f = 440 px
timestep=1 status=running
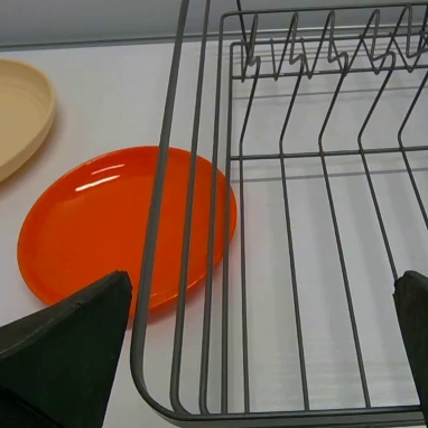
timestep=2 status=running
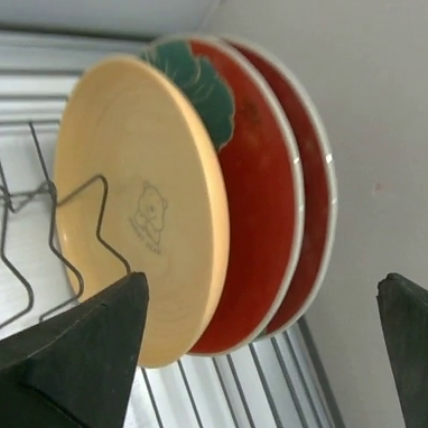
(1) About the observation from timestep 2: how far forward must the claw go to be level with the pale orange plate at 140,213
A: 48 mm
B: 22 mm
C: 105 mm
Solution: C
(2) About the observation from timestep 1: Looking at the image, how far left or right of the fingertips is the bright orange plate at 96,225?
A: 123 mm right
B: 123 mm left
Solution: B
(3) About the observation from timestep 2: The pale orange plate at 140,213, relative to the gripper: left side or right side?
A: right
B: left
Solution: B
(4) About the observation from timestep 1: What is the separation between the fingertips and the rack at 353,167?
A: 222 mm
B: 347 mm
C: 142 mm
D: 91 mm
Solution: A
